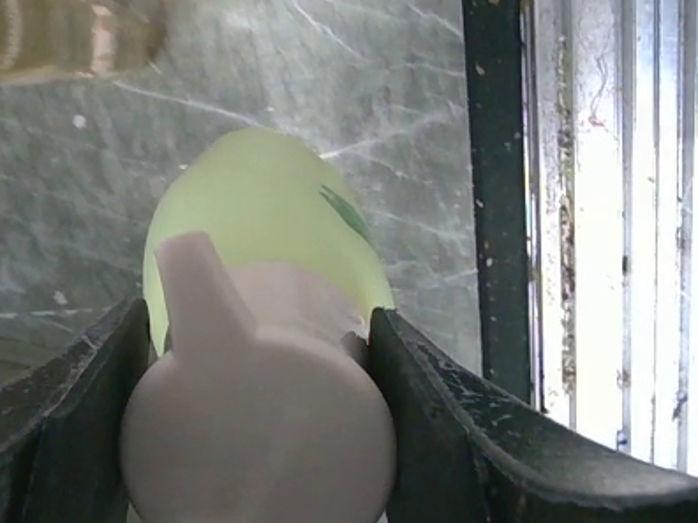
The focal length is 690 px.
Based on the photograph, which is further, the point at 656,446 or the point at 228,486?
the point at 656,446

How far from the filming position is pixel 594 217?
394 millimetres

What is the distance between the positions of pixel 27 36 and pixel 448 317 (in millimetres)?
270

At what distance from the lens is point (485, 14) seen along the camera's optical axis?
0.39 m

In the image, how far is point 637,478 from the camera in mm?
76

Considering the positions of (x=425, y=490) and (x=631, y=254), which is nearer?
(x=425, y=490)

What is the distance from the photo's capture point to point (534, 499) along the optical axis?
67 millimetres

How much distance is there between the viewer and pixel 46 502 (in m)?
0.08

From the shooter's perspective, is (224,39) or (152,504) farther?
(224,39)

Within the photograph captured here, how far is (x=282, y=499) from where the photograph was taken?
115 mm

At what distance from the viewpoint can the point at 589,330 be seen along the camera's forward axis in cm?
41.1

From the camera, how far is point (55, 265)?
0.41 m

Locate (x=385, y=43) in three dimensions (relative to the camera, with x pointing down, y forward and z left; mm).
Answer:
(-119, 374, -19)

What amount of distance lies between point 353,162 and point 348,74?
0.160 feet

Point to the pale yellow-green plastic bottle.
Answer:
(267,217)

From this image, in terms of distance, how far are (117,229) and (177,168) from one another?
0.179 feet

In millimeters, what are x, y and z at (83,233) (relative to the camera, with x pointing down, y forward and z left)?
(-17, 408, 163)

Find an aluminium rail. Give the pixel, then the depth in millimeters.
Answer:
[605, 120], 380 millimeters
